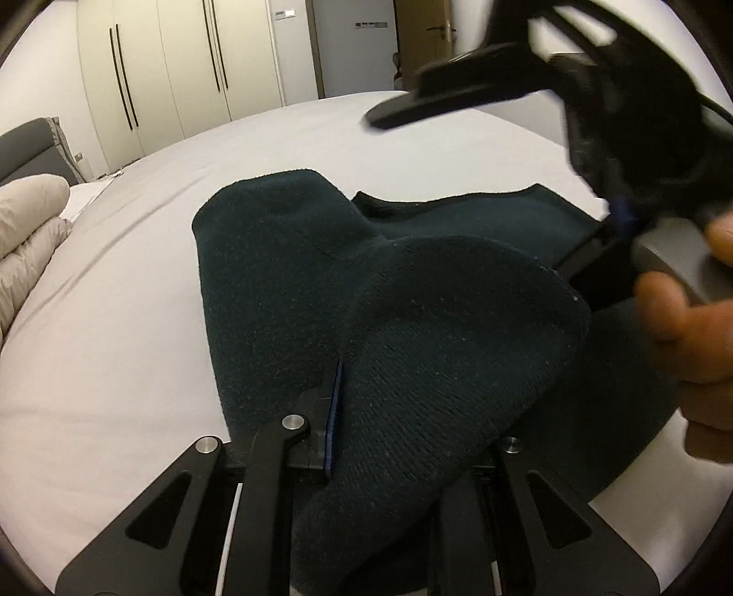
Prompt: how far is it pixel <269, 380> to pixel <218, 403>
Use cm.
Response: That's roughly 4.9 cm.

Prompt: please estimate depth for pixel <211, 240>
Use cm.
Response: Roughly 14.4 cm from the viewpoint.

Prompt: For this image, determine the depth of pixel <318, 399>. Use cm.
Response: 9.8 cm from the camera.

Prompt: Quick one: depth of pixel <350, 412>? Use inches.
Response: Close to 3.6 in.

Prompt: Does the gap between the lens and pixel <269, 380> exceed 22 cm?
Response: No

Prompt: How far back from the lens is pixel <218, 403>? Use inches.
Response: Close to 5.6 in.

